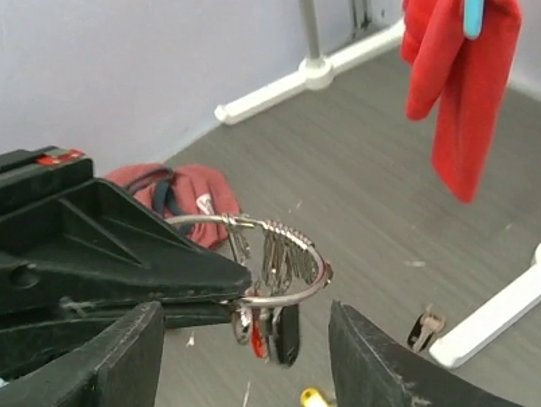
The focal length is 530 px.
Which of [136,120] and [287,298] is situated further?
[136,120]

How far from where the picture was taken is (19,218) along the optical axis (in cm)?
18.2

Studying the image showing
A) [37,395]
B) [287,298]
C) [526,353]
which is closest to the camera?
[37,395]

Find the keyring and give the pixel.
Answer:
[285,241]

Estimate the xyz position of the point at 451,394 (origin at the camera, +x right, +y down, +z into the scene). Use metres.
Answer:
(0.029, 0.030, 0.082)

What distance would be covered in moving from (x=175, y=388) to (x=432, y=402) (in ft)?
1.884

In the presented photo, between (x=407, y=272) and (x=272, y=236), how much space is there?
41.5cm

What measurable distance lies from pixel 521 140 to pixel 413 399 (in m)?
0.745

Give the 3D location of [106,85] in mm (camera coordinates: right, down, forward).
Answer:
(-252, -180, 823)

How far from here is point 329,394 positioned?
560 millimetres

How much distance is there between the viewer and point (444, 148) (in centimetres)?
53.7

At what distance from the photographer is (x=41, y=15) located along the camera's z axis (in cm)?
71.9

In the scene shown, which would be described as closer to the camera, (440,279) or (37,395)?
(37,395)

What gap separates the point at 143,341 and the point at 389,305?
53.4 cm

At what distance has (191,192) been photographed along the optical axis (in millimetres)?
753

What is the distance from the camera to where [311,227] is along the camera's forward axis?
0.720 m

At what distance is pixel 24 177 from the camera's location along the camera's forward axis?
0.188 m

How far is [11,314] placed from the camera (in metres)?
0.172
